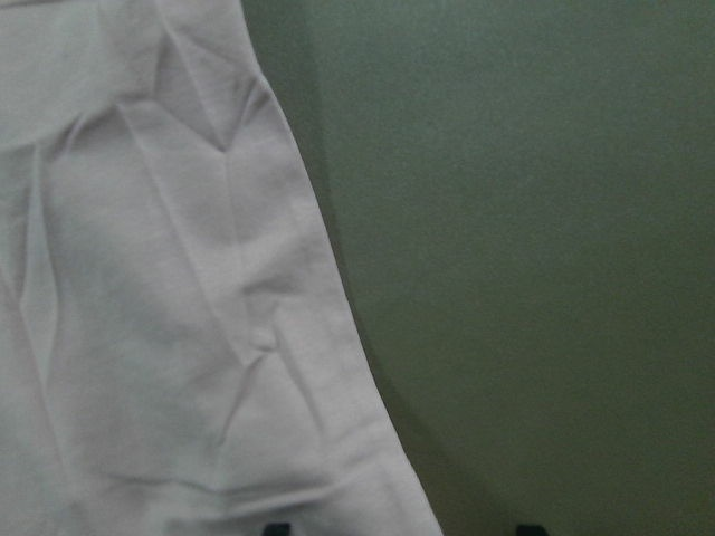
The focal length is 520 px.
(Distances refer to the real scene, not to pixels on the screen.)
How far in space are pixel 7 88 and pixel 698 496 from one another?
25.3 cm

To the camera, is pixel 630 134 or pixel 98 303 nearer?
pixel 630 134

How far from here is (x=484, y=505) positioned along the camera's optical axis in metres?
0.157

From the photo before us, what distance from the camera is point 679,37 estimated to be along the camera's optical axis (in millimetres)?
148

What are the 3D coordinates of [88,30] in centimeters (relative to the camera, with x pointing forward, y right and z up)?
(17.0, -8.9, 7.8)

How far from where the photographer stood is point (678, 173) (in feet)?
0.488

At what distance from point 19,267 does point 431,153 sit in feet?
0.469

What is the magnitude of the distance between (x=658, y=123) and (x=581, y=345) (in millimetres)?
68

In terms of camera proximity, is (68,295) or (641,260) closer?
(641,260)

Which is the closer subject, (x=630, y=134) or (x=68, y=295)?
(x=630, y=134)

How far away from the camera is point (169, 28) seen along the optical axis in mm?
166

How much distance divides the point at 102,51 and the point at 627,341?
188mm

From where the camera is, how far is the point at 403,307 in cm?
15.9

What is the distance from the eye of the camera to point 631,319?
15.1cm

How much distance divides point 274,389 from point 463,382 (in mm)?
59

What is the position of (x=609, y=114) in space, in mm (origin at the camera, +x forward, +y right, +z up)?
(151, 73, 44)

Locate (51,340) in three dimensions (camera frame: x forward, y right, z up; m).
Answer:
(0.174, -0.103, -0.025)

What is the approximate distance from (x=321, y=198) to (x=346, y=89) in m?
0.034

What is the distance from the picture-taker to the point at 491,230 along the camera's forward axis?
0.510 feet

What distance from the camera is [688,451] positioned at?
149mm

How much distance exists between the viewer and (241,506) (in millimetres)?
164
